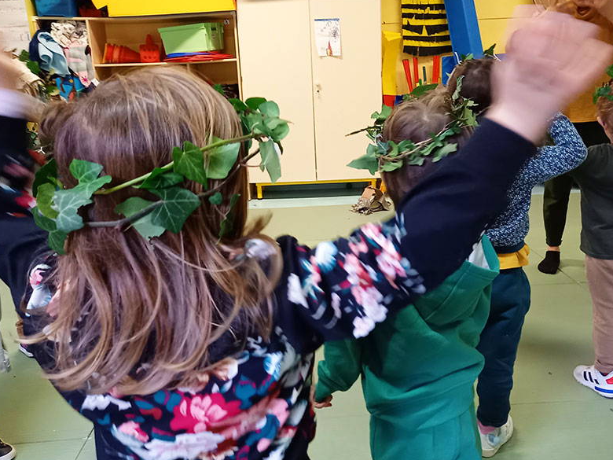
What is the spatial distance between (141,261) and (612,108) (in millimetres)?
1755

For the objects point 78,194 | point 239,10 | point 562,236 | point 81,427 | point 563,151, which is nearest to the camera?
point 78,194

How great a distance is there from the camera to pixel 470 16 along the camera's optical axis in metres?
4.61

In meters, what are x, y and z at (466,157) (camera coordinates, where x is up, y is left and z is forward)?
(0.08, -0.17, 0.56)

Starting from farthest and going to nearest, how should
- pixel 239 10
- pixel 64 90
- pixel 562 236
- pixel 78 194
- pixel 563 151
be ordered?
1. pixel 239 10
2. pixel 562 236
3. pixel 64 90
4. pixel 563 151
5. pixel 78 194

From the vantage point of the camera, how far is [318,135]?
4980mm

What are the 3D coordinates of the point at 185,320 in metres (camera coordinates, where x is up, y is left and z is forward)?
(-0.11, 0.14, 0.68)

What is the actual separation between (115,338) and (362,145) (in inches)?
176

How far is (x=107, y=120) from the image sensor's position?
67 centimetres

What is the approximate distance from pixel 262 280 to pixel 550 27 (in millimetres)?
421

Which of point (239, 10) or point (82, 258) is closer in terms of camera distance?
point (82, 258)

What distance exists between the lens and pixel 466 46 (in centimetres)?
433

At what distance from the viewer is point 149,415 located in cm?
72

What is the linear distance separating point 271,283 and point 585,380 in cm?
178

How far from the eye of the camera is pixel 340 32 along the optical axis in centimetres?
471

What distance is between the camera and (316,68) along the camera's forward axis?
190 inches

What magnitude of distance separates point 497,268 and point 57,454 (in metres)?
1.56

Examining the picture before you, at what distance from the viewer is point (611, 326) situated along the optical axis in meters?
1.93

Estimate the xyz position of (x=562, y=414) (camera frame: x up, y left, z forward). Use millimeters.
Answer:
(-630, -873, 1864)

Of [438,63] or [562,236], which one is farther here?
[438,63]

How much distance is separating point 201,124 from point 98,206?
0.52 ft

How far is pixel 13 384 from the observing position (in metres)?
2.29

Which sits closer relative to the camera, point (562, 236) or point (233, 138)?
point (233, 138)
